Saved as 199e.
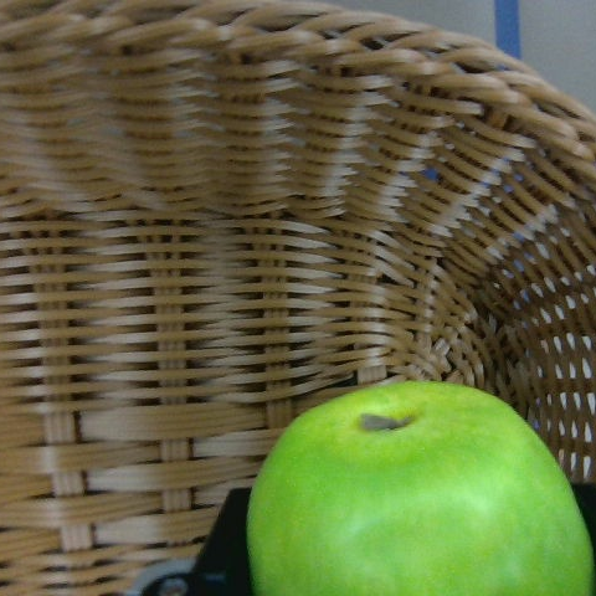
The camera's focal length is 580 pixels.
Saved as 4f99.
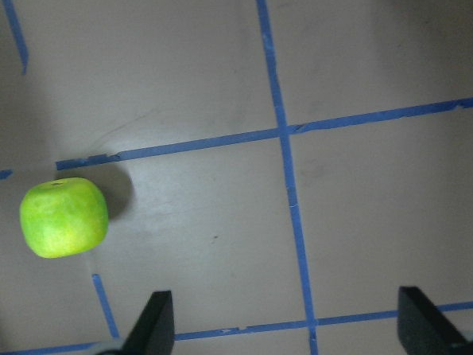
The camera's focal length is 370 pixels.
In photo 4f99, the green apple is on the left.
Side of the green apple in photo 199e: right.
